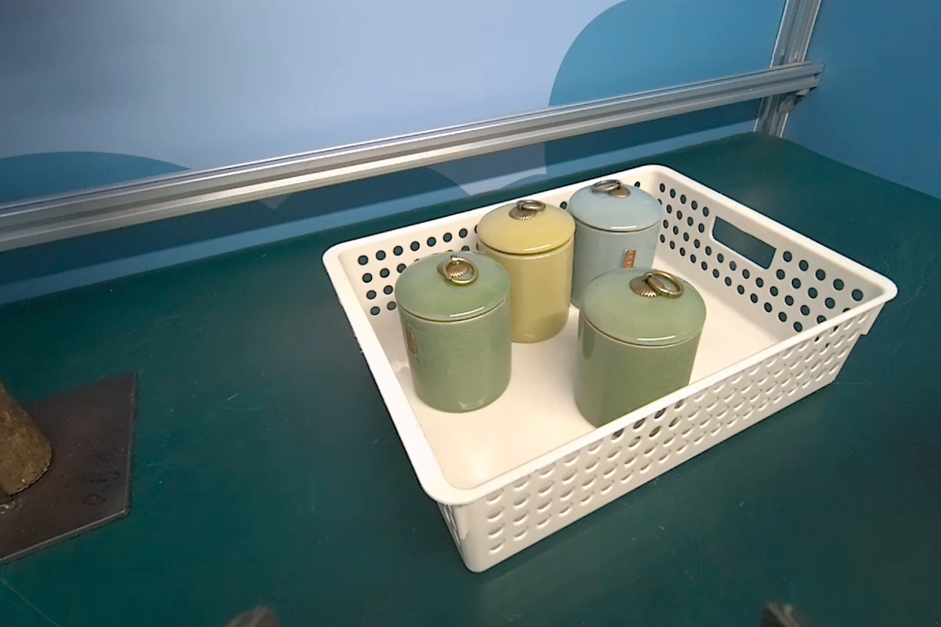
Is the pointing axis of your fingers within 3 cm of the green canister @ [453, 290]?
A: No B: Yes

A: No

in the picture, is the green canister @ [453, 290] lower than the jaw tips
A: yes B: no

B: no

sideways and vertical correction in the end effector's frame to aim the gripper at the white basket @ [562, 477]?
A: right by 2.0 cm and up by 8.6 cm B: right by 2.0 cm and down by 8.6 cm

B: right by 2.0 cm and down by 8.6 cm

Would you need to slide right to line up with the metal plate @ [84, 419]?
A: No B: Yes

A: No

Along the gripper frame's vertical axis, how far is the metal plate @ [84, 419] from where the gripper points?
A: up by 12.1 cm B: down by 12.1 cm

B: down by 12.1 cm

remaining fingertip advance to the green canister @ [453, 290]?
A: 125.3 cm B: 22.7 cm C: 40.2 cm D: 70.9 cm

B: 22.7 cm

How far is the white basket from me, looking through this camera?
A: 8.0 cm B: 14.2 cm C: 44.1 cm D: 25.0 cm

D: 25.0 cm

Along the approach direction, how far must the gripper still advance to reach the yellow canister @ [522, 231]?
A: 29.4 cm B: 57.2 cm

A: 29.4 cm

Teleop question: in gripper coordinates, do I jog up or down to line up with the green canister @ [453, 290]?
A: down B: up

A: down

